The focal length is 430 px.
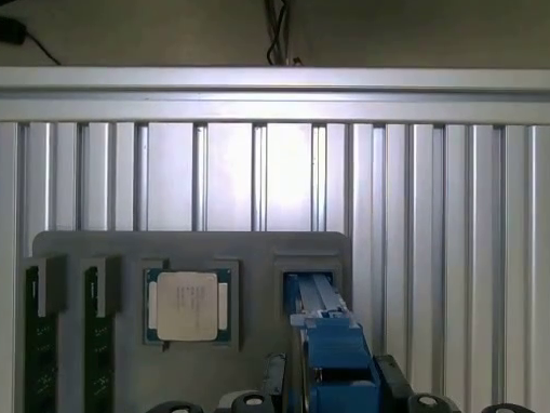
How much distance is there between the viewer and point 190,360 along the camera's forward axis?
27.5 cm

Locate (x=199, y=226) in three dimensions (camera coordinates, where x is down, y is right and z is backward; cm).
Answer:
(1.3, -5.0, -28.5)

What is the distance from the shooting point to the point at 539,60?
1.076m

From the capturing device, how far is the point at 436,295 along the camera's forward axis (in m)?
0.274

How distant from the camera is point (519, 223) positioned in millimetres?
272

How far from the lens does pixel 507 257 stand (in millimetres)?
272

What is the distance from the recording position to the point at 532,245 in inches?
10.69

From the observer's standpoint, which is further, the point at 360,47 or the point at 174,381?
the point at 360,47

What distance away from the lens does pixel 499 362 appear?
0.271m

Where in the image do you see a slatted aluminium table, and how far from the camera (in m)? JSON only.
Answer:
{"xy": [492, 218], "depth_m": 0.274}

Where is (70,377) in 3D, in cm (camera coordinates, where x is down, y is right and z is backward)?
(11.0, -13.0, -27.8)

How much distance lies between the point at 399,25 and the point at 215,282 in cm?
104.7

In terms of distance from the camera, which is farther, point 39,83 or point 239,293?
point 39,83

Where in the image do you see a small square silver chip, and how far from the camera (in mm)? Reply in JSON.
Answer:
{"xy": [187, 306], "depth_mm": 261}

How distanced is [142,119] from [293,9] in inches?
37.50

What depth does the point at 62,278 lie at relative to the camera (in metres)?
0.272

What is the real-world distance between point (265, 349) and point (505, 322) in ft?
0.518

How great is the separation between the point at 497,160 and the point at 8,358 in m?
0.352

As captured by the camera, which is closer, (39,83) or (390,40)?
(39,83)
